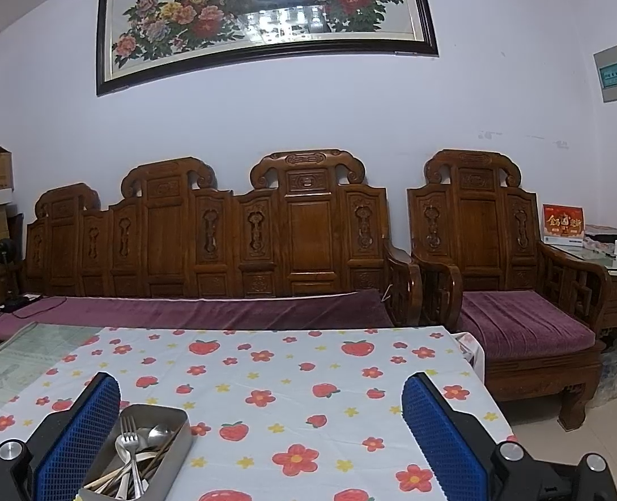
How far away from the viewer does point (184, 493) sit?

37 cm

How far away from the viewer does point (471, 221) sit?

151 cm

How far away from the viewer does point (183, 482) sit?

39 cm

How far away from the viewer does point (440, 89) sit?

148 cm

